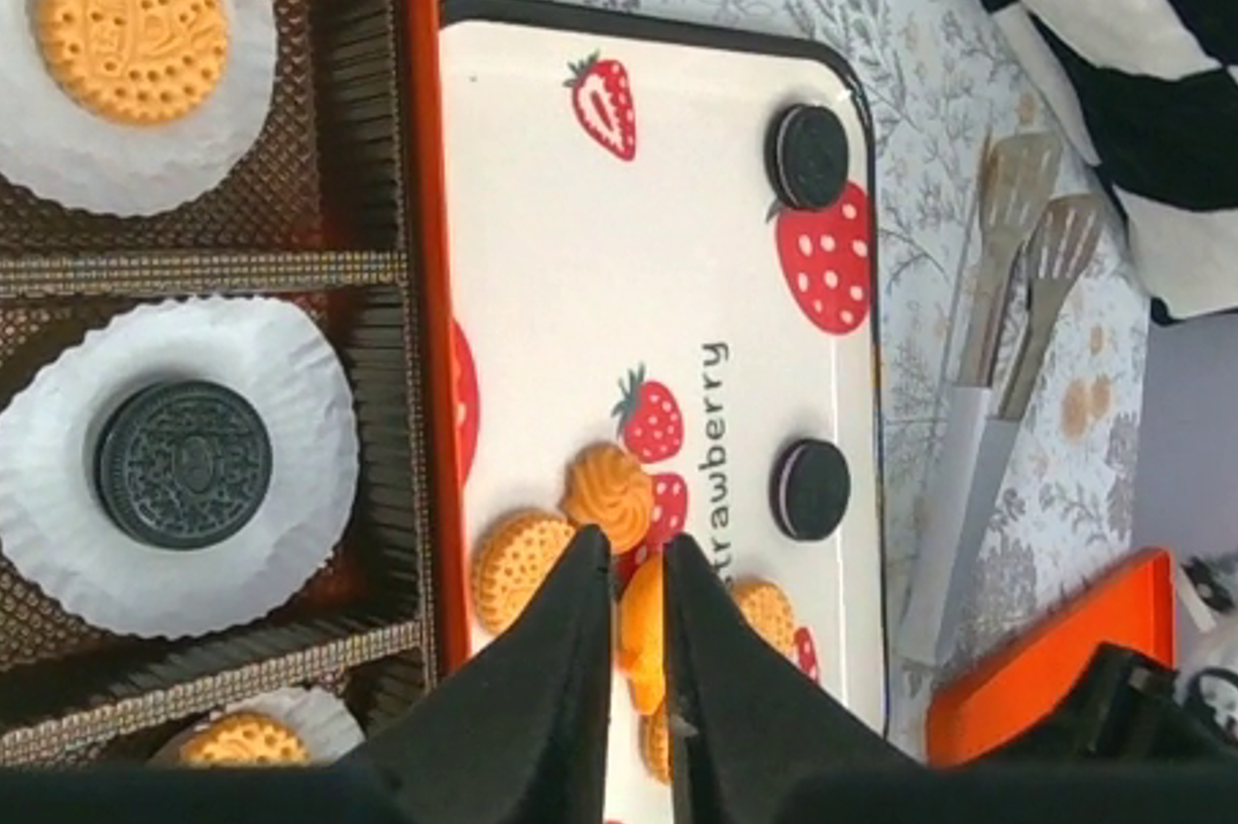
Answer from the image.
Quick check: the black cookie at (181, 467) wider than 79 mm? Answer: no
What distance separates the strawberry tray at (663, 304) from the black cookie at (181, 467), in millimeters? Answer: 207 mm
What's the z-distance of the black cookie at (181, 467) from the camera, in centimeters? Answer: 31.1 cm
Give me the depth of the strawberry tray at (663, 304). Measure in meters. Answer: 0.463 m
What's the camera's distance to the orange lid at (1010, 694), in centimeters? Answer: 68.7 cm
